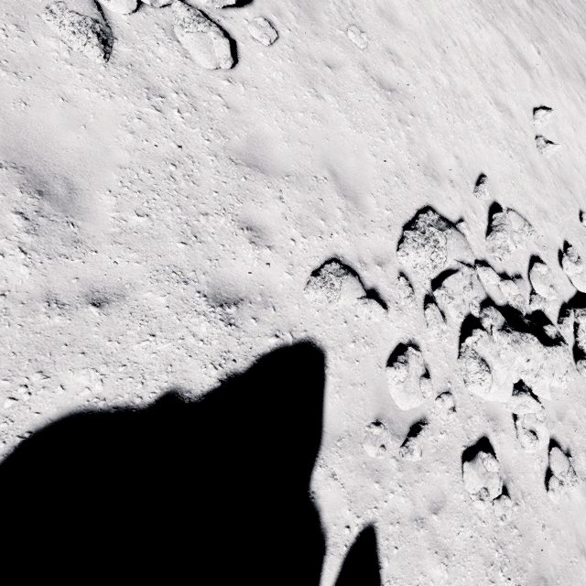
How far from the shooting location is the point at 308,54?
5703mm

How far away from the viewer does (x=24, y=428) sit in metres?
2.83

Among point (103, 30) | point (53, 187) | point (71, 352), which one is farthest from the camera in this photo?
point (103, 30)

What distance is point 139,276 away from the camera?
11.6 feet

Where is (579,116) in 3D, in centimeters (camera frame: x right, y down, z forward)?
(1036, -638, 1061)

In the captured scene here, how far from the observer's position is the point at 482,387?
5402 millimetres

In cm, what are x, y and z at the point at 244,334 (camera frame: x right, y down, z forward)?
(-65, 56, 397)

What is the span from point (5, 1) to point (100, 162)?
7.33 ft

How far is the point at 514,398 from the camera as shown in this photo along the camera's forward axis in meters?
5.82

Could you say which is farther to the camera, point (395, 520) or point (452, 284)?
point (452, 284)

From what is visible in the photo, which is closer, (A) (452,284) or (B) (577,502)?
(A) (452,284)

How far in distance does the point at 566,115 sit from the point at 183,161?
525 inches

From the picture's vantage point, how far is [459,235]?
6090mm

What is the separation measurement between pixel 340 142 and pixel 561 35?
44.7ft

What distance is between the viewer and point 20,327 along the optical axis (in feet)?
9.71

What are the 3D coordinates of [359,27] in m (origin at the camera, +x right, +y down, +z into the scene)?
(1.49, -5.98, 6.59)

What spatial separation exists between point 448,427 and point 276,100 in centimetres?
650

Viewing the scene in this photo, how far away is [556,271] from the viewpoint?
7879 mm

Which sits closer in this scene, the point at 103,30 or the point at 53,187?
the point at 53,187

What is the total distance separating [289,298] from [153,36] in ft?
14.4

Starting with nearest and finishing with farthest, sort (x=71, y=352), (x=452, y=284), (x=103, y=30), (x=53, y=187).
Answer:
(x=71, y=352) → (x=53, y=187) → (x=103, y=30) → (x=452, y=284)

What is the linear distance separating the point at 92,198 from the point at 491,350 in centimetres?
701

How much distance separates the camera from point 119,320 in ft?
11.0
